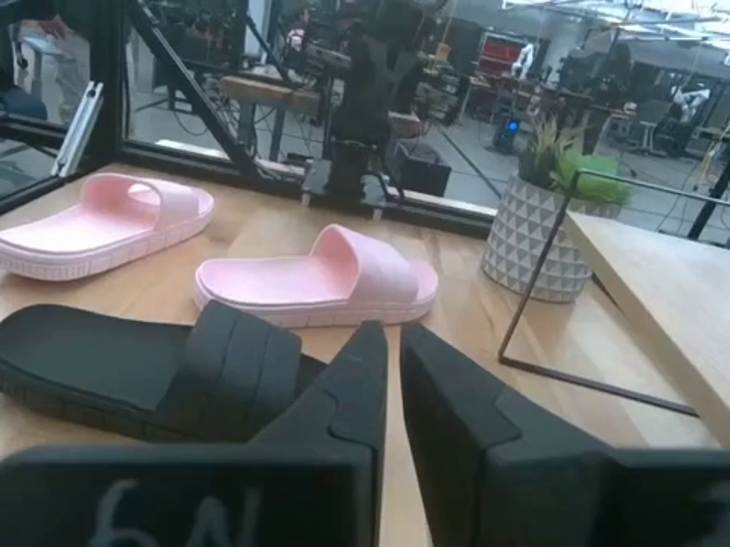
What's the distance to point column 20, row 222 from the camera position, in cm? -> I'd say 47.6 centimetres.
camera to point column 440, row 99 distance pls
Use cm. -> I'd estimate 56.3 centimetres.
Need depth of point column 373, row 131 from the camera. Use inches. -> I'd say 26.8 inches.
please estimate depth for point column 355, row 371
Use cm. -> About 7.9 centimetres.
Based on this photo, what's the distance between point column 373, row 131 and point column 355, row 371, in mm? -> I'd say 639 millimetres.
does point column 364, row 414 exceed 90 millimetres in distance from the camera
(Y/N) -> N
